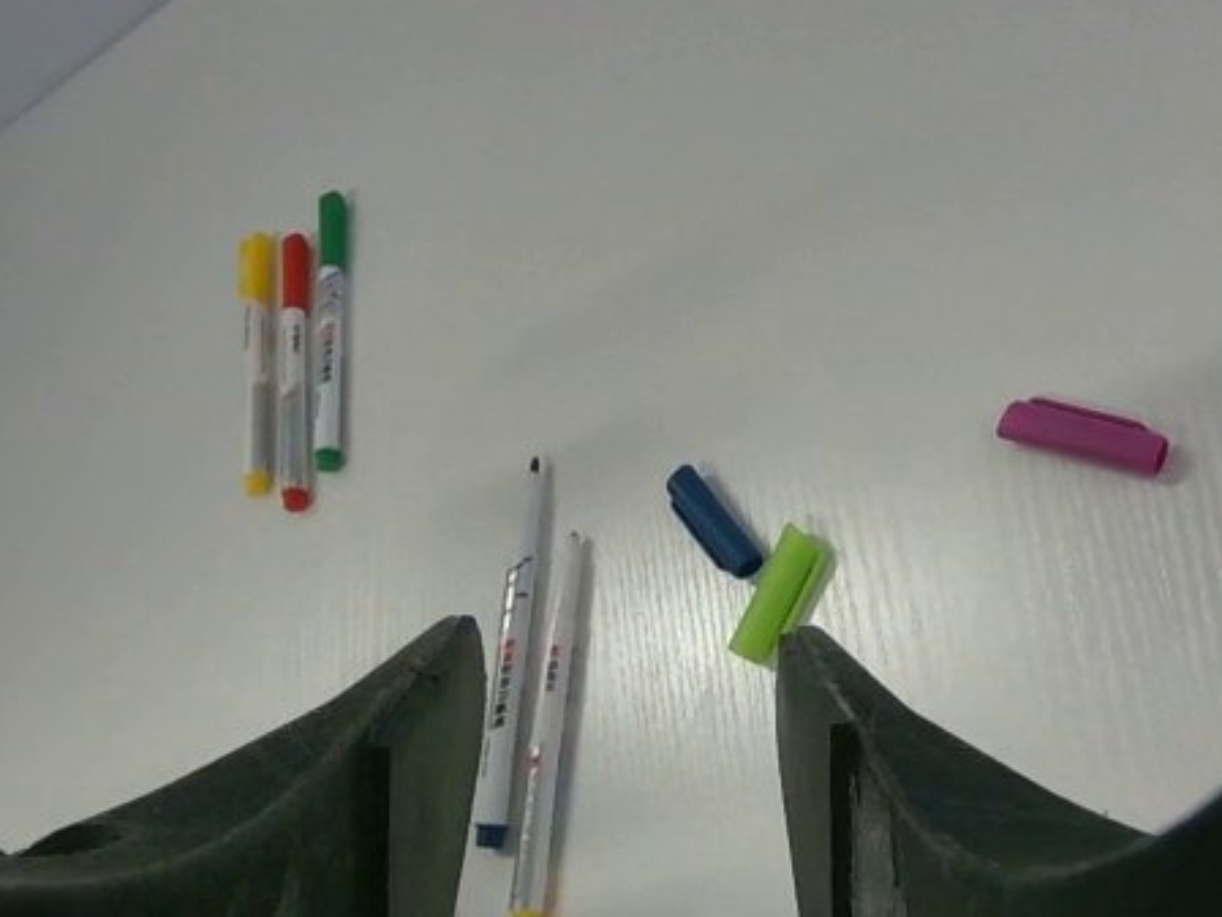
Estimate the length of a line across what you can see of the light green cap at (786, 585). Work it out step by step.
Physical size ≈ 3.9 cm
Edge pixels: (751, 658), (811, 537)
Size in the image = √((811 − 751)² + (658 − 537)²) = 135 px
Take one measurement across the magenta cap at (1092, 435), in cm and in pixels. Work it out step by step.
Physical size ≈ 4.2 cm
Edge pixels: (1004, 412), (1165, 454)
Size in the image = √((1165 − 1004)² + (454 − 412)²) = 166 px
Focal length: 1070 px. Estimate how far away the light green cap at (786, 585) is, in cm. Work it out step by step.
Distance = focal length × physical size ÷ size in the image = 1070 × 3.9 ÷ 135 = 30.9 cm
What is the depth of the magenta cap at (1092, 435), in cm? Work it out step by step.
Distance = focal length × physical size ÷ size in the image = 1070 × 4.2 ÷ 166 = 27.1 cm
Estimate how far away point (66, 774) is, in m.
0.491
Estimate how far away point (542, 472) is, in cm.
38.5
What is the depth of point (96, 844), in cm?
7.5
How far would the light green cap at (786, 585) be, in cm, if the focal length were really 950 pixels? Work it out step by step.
Distance = focal length × physical size ÷ size in the image = 950 × 3.9 ÷ 135 = 27.4 cm
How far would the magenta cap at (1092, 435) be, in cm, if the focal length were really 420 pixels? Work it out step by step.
Distance = focal length × physical size ÷ size in the image = 420 × 4.2 ÷ 166 = 10.6 cm
